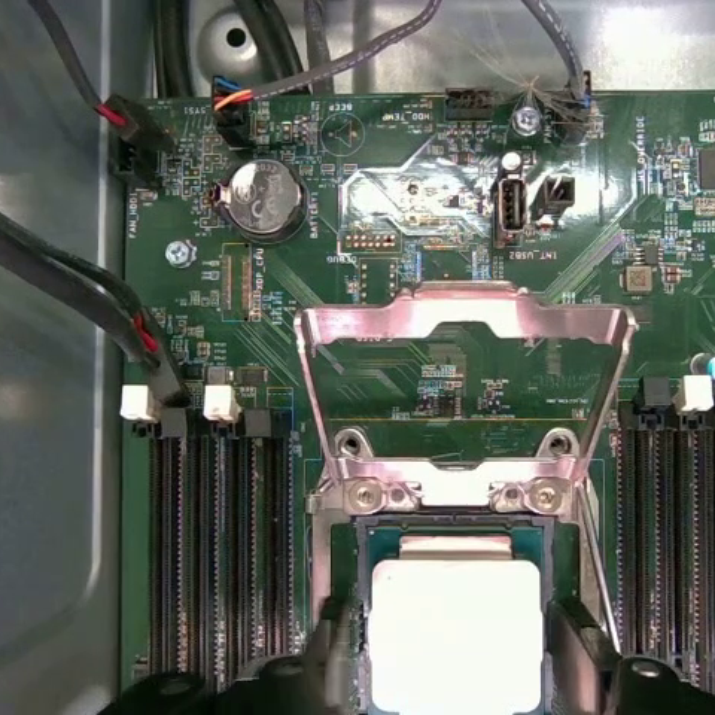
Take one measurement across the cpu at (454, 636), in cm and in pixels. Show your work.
Actual size ≈ 4.4 cm
Edges: (367, 636), (542, 636)
Apparent size = 542 − 367 = 175 px
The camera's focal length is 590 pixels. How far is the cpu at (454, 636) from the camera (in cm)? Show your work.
Depth = focal length × actual size / apparent size = 590 × 4.4 / 175 = 14.8 cm
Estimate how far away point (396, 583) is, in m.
0.148
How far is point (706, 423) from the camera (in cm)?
14.7
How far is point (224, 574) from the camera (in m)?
0.156
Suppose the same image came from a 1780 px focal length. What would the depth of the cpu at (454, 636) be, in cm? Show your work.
Depth = focal length × actual size / apparent size = 1780 × 4.4 / 175 = 44.8 cm
